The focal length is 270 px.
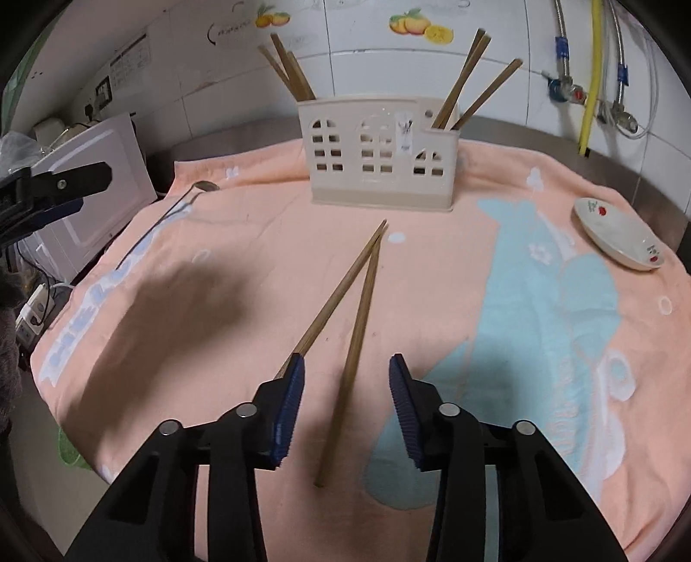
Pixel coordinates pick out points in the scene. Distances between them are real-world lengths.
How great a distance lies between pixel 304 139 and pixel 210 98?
0.303 meters

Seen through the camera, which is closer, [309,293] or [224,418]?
[224,418]

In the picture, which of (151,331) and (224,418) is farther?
(151,331)

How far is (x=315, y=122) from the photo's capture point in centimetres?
26.9

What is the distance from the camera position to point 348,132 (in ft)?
0.878

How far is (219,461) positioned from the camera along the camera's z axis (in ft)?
0.176

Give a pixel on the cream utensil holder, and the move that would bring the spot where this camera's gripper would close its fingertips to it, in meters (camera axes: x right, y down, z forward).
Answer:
(376, 151), offset (0.036, -0.202, 0.148)

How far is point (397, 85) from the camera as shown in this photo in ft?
1.062

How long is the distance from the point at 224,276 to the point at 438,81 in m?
0.421

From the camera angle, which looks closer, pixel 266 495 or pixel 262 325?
pixel 266 495

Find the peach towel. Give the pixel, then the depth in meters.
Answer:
(259, 225), 0.320 meters

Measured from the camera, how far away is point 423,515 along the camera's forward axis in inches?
3.94

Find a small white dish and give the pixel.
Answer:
(618, 236)

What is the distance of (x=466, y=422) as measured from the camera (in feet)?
0.224

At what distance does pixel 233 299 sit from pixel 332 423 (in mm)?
145

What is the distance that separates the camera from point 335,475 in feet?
0.402

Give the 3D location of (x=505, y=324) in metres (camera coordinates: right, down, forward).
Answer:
(0.128, 0.024, 0.182)

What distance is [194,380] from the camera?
0.561 ft

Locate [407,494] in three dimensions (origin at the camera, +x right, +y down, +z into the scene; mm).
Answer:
(34, 108, 111)

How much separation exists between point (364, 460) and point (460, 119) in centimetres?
32.5
